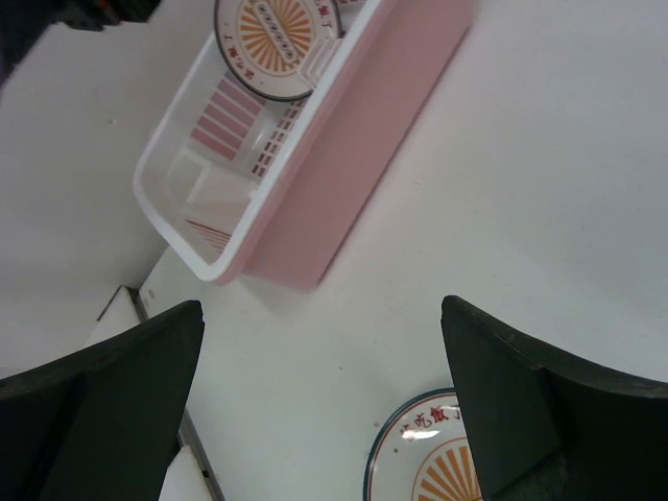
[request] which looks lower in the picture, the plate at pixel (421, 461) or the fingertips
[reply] In the picture, the plate at pixel (421, 461) appears lower than the fingertips.
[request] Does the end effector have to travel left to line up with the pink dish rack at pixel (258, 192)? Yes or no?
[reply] Yes
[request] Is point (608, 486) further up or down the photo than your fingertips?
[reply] Point (608, 486) is further down in the photo.
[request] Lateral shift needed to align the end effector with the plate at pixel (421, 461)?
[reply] Approximately 77 mm right.
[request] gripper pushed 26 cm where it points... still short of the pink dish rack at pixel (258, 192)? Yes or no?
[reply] No
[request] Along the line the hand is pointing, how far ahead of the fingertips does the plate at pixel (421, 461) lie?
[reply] 6 mm along the approach axis.
